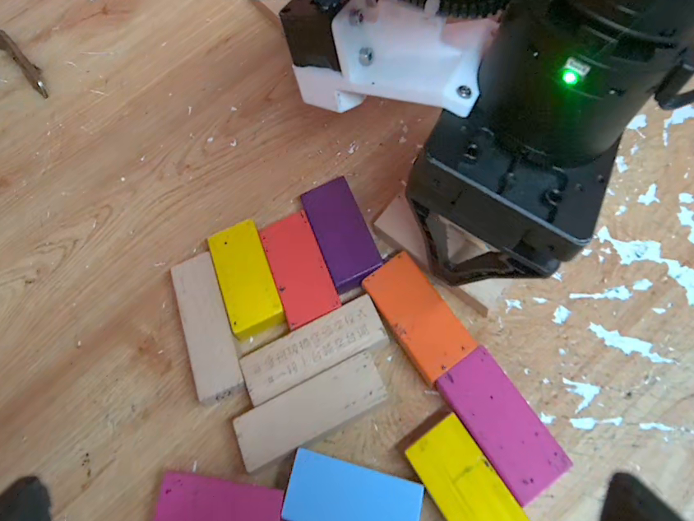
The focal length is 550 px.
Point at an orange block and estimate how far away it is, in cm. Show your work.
Pixel: (432, 334)
Edges: (381, 268), (454, 365)
Size in pixels = sqrt((454 - 381)^2 + (365 - 268)^2) = 121 px
Real size: about 5.9 cm
Distance from the camera = focal length * real size / size in pixels = 550 * 5.9 / 121 = 26.8 cm
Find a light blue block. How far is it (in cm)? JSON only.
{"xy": [349, 502], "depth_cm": 24.8}
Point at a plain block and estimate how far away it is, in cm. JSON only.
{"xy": [218, 516], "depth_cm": 25.6}
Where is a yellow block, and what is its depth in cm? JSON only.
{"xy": [464, 485], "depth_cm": 24.3}
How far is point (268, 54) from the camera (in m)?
0.404
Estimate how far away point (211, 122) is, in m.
0.384
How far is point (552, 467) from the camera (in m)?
0.240
